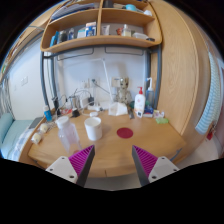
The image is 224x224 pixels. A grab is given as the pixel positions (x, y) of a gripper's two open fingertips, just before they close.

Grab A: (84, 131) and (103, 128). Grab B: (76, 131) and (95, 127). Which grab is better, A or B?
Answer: A

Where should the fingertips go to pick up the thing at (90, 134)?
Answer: [[84, 131], [103, 128]]

